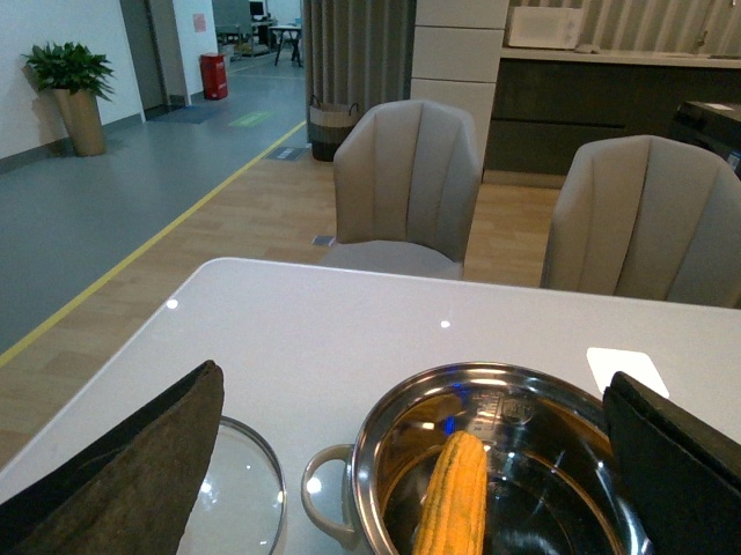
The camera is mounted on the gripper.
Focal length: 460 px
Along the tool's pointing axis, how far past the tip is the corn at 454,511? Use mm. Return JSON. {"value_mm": 107}
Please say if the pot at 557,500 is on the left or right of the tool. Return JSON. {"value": "right"}
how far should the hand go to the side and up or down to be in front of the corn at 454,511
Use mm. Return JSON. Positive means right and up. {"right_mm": 46, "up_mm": -207}
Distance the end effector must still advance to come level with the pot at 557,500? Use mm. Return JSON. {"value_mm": 174}
